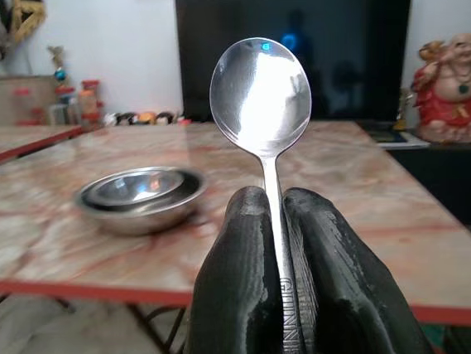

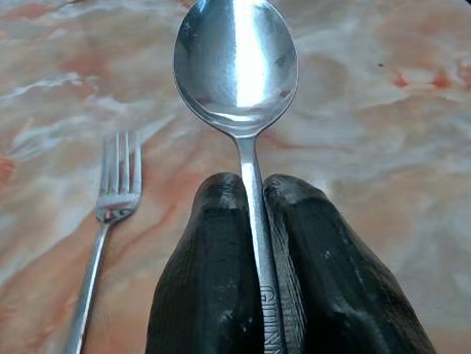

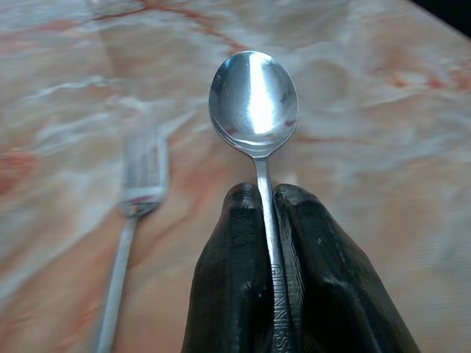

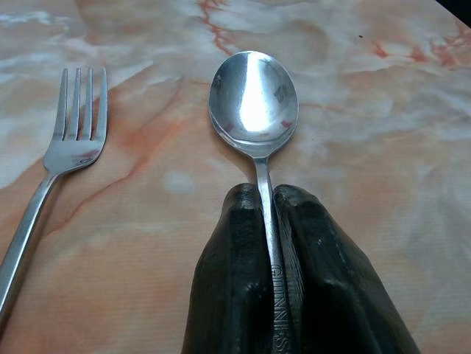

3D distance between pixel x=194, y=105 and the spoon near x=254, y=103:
2.9 centimetres
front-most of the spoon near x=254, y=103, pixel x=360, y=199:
Pixel x=360, y=199
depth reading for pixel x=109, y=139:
12.9 centimetres
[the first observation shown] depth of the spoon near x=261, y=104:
12.6 centimetres
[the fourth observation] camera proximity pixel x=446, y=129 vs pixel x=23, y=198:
Pixel x=23, y=198
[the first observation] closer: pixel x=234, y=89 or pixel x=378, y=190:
Pixel x=234, y=89
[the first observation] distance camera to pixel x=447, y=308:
27.2 centimetres
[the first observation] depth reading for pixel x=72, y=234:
42.6 centimetres
